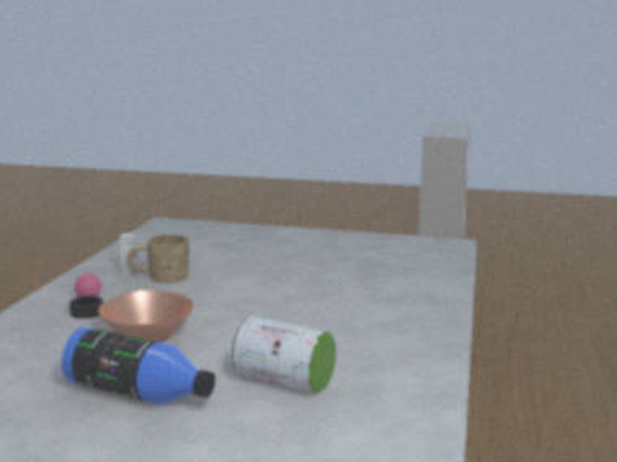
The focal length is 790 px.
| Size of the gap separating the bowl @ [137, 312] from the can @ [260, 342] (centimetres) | 11.3 cm |
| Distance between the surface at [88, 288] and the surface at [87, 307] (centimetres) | 6.3 cm |
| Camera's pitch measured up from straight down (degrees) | 74 degrees |
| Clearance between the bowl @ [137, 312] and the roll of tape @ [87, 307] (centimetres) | 5.0 cm |
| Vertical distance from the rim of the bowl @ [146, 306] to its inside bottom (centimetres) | 3.9 cm |
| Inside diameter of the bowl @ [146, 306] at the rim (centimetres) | 12.8 cm |
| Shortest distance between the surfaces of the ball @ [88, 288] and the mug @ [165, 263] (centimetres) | 8.3 cm |
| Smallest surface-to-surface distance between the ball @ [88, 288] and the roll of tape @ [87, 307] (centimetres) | 1.2 cm |
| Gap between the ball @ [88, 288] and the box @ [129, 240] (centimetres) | 10.1 cm |
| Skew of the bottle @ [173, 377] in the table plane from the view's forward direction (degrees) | 67 degrees |
